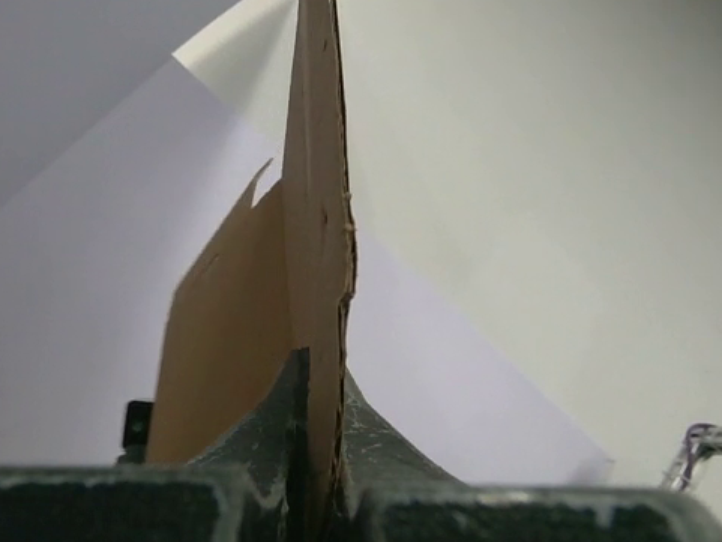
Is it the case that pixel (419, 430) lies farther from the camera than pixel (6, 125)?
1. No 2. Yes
2. Yes
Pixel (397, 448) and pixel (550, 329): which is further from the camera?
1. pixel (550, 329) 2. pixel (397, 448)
1. pixel (550, 329)
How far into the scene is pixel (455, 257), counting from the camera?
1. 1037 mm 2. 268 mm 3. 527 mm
1. 1037 mm
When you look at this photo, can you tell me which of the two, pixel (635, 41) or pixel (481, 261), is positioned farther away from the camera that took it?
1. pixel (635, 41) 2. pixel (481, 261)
1. pixel (635, 41)
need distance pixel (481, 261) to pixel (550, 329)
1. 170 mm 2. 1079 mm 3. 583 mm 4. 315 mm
1. 170 mm
